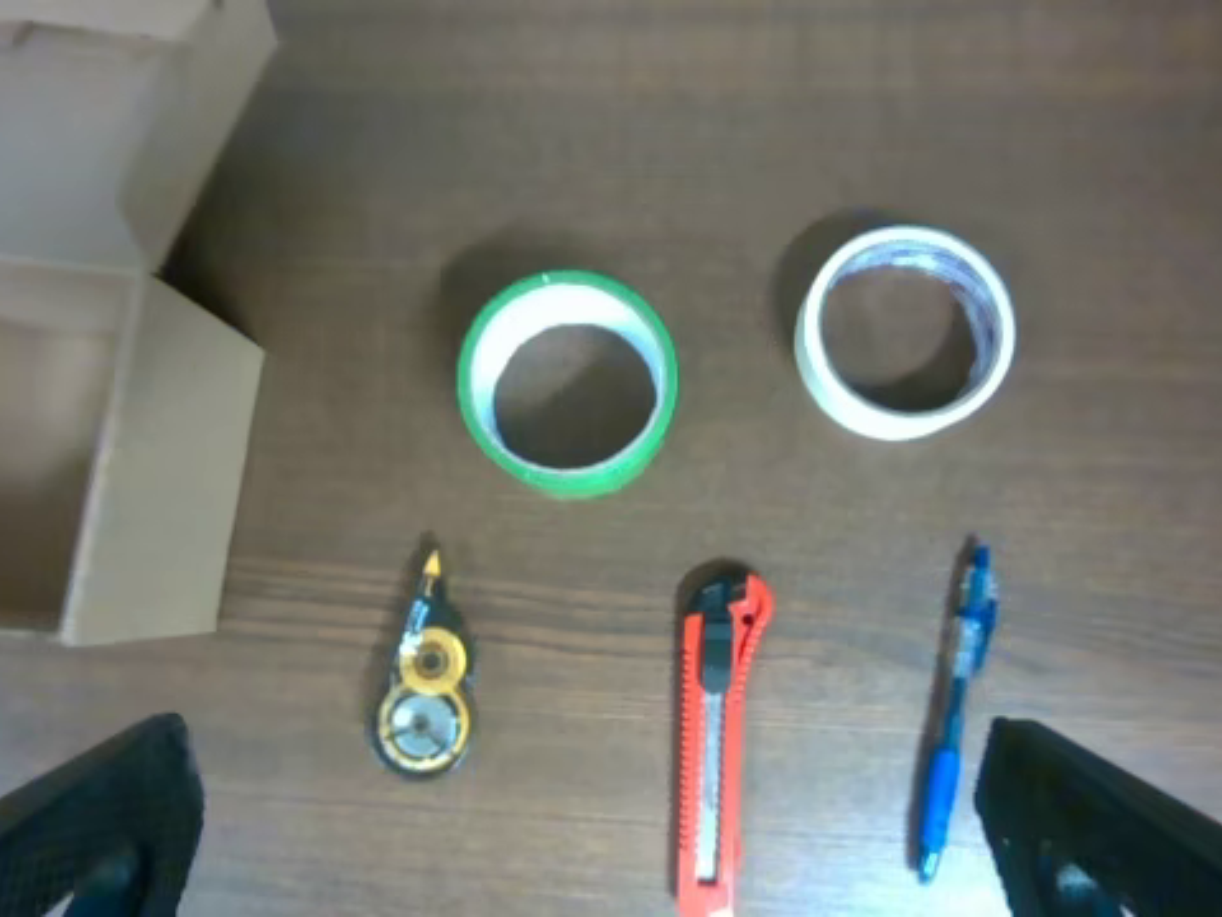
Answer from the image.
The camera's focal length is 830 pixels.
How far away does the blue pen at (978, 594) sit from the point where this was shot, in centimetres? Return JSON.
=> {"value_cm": 35.8}
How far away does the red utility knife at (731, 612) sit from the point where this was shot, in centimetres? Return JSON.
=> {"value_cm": 35.8}
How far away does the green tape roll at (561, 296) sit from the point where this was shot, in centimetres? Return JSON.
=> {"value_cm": 35.3}
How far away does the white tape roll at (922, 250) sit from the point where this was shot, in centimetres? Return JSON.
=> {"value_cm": 37.2}
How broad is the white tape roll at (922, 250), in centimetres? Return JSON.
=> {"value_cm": 9.3}
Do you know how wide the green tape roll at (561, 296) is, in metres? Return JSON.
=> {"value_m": 0.089}
